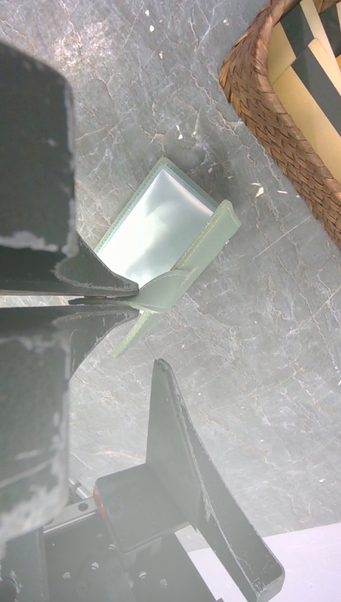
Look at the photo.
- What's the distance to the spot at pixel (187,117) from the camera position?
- About 20.9 cm
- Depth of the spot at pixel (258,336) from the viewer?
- About 30.7 cm
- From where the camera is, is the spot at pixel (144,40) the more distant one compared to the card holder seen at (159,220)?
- No
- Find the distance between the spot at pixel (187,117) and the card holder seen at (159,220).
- About 7.3 cm
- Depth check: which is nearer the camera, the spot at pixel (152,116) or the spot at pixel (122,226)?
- The spot at pixel (152,116)
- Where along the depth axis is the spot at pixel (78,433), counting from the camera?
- About 38.0 cm
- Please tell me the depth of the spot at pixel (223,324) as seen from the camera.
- About 29.9 cm
